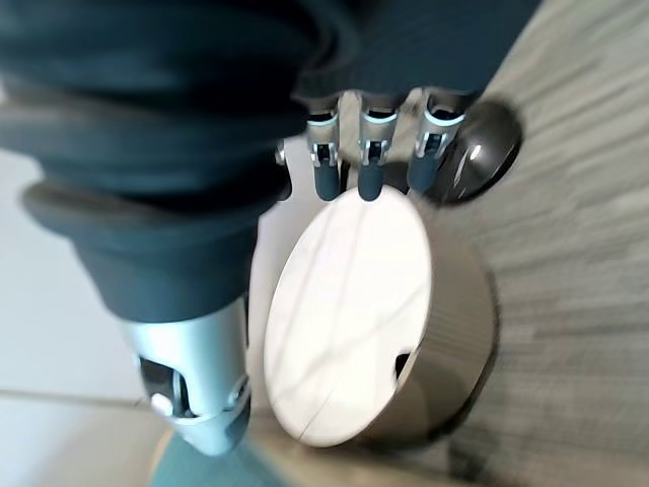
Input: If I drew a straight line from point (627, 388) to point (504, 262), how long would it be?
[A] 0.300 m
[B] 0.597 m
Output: A
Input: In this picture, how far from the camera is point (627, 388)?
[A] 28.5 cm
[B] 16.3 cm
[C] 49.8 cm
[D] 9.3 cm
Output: C
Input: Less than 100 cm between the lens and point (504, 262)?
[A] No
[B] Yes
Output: B
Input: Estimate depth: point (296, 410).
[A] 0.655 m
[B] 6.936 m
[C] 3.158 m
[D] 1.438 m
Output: A
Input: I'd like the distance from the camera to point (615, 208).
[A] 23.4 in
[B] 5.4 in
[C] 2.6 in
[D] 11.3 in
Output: A
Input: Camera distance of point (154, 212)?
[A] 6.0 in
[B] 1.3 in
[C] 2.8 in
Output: C
